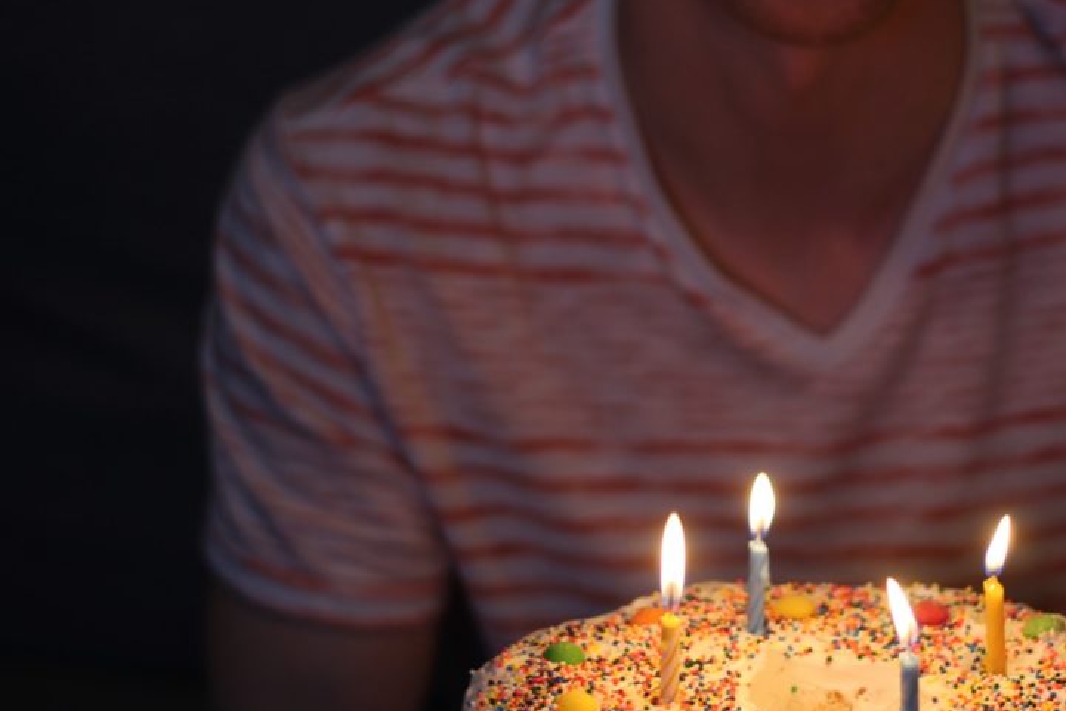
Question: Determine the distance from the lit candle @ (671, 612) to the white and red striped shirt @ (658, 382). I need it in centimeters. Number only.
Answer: 33.3

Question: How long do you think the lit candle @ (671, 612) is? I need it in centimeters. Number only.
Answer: 5.7

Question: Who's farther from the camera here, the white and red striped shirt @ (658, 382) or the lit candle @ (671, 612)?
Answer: white and red striped shirt

